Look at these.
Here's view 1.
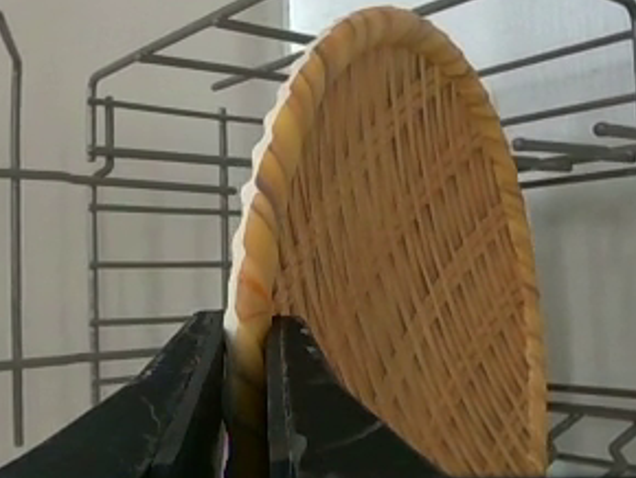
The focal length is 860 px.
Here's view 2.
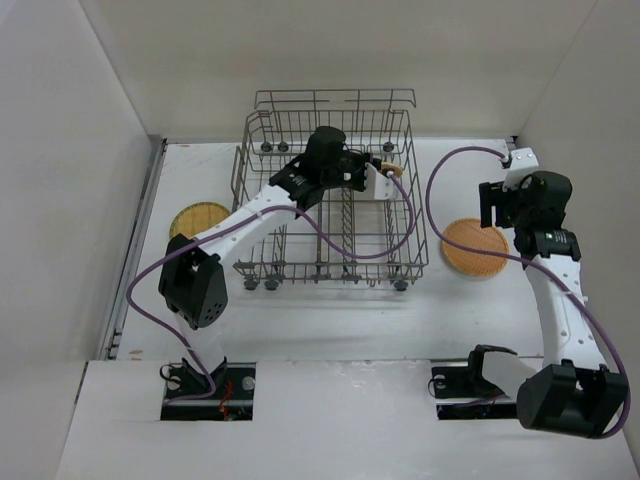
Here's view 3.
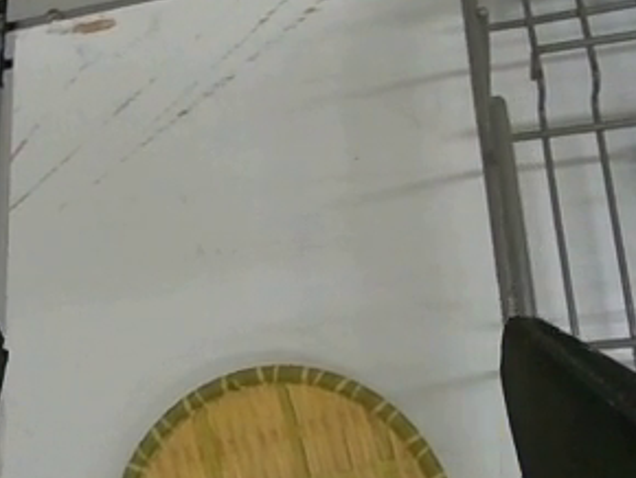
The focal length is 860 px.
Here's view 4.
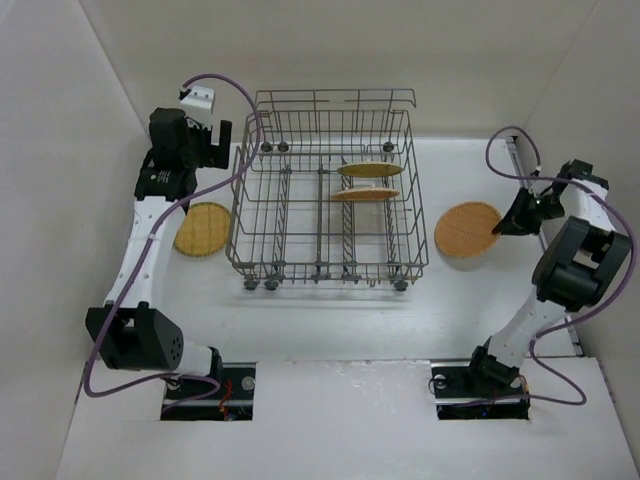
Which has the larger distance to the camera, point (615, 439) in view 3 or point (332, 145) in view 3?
My answer is point (332, 145) in view 3.
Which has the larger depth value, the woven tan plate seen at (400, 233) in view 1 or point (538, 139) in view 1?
Point (538, 139) in view 1, by depth.
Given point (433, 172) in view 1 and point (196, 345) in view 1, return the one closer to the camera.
Point (196, 345) in view 1, I think.
